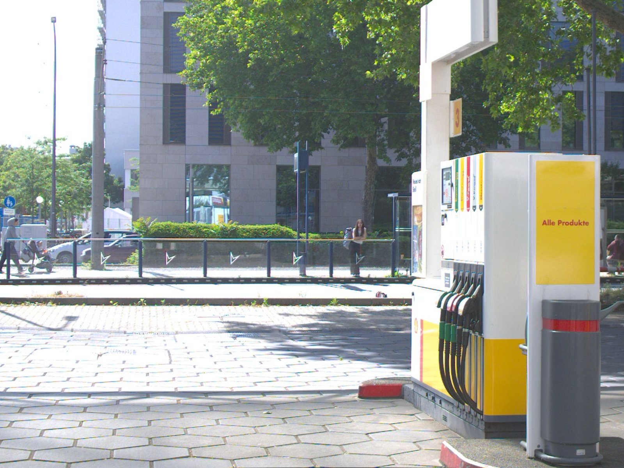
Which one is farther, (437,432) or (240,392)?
(240,392)

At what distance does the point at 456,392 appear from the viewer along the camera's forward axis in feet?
31.5

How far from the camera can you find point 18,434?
946cm

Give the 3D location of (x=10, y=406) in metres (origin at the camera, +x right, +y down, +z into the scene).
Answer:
(-2.43, 1.38, 10.81)

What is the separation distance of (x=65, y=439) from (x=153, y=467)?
1.45m

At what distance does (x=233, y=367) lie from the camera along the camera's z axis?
47.2 feet

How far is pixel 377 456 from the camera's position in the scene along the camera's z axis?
8.74 m

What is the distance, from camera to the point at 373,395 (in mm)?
11350

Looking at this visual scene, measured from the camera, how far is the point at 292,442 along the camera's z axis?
30.2ft

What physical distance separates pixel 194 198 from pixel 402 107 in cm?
1750

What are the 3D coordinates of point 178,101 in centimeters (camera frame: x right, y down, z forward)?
(-736, -723, 7388)

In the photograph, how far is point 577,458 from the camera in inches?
291

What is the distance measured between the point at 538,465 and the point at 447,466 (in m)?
0.79

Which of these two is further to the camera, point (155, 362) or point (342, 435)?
point (155, 362)

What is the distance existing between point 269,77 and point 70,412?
50.6 metres

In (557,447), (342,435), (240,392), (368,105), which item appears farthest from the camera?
(368,105)

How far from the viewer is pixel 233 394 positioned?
12062 mm

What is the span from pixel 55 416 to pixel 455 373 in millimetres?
3188

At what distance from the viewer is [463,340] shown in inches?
354

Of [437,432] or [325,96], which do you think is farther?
[325,96]

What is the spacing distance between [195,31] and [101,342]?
5786 centimetres

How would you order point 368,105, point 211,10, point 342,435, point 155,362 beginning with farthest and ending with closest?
1. point 211,10
2. point 368,105
3. point 155,362
4. point 342,435

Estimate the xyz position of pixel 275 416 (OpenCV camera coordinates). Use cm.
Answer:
(-28, 140, 1034)
